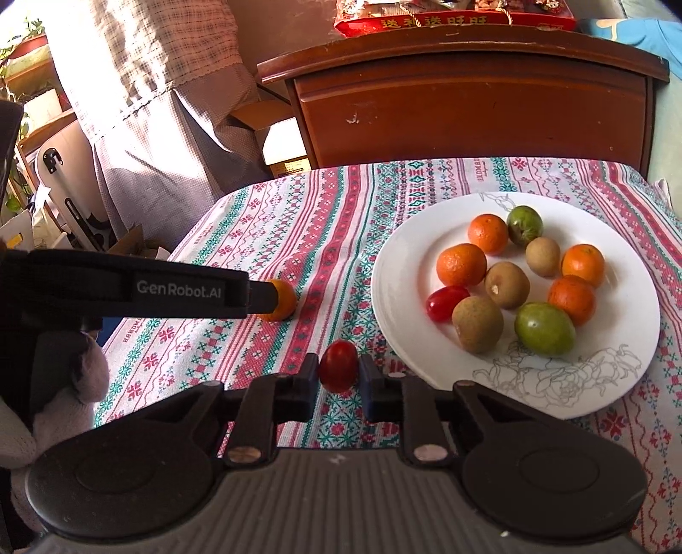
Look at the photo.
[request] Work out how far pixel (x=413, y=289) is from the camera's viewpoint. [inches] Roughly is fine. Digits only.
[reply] 8
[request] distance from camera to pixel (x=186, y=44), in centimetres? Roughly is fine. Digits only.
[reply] 38
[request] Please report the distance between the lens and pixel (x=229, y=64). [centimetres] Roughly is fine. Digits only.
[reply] 48
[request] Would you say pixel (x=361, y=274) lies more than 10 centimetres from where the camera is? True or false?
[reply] true
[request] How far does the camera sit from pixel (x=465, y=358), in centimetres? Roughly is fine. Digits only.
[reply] 15
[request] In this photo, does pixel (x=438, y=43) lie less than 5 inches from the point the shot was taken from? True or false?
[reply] false
